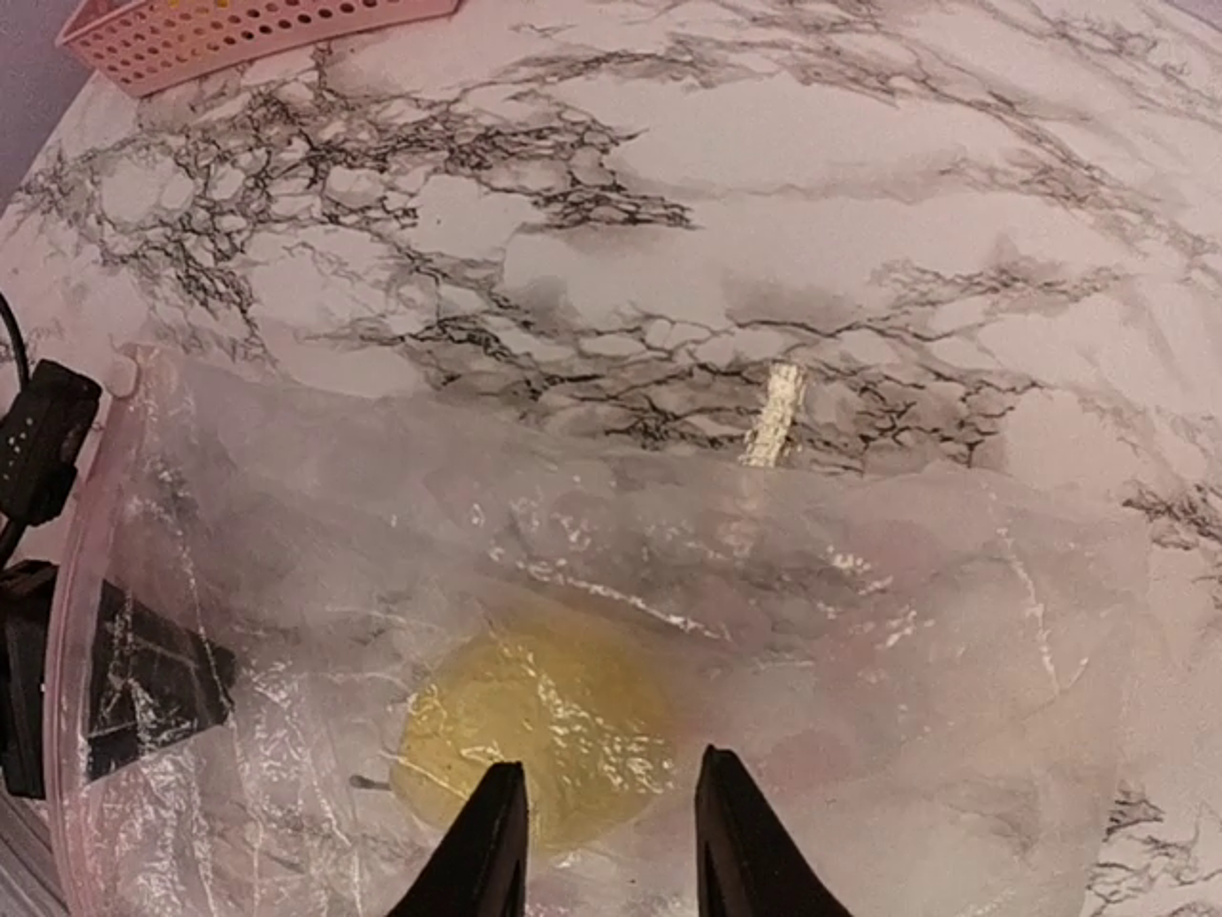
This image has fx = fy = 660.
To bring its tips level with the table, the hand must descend 12.0 centimeters.
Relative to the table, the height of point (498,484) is 0.0 centimeters.
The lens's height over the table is 22.3 centimeters.
